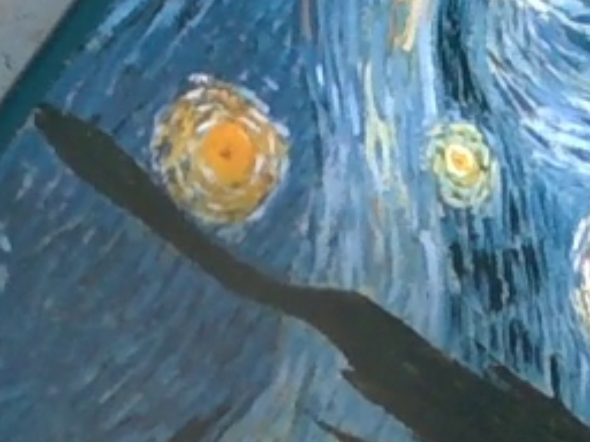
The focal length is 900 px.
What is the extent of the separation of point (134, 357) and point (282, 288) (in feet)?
0.050

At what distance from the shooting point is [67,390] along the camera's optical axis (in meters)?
0.072

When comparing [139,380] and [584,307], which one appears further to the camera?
[584,307]

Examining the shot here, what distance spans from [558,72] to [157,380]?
5.8 centimetres

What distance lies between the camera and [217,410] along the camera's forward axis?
0.255 ft

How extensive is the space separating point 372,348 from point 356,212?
13 millimetres

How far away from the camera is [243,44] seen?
8.6 cm

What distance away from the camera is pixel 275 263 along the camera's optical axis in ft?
0.272

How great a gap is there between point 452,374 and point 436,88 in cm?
3.0

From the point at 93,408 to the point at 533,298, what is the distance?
0.158 feet

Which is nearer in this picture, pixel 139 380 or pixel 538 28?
pixel 139 380

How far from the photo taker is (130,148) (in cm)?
7.9

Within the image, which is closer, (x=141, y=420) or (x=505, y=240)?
(x=141, y=420)

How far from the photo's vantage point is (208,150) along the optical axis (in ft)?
0.270

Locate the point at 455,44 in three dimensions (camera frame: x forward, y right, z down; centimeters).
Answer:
(9.7, 1.7, -1.9)

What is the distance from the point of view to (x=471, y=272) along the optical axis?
0.092 metres

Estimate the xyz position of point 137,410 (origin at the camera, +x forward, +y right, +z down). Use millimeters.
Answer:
(75, -13, 16)

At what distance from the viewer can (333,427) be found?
0.270 feet

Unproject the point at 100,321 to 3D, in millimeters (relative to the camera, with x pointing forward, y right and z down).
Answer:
(75, -16, 8)

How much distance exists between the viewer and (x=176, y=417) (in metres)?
0.076
